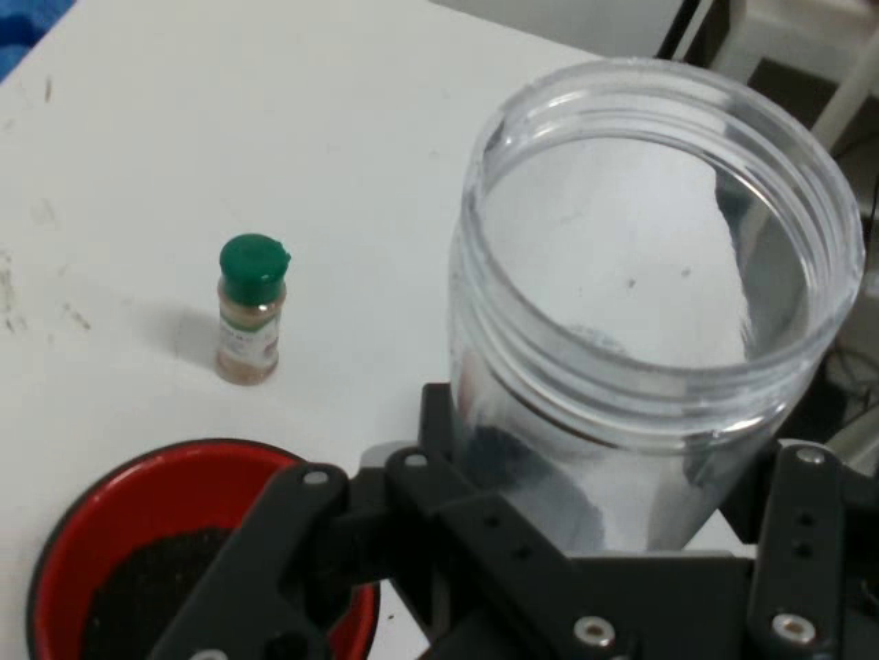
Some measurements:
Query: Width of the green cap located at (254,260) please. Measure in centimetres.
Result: around 3.4 cm
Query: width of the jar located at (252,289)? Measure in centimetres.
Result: around 3.3 cm
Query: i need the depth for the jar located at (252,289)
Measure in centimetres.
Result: around 45.3 cm
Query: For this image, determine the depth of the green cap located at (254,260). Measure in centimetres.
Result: around 45.3 cm
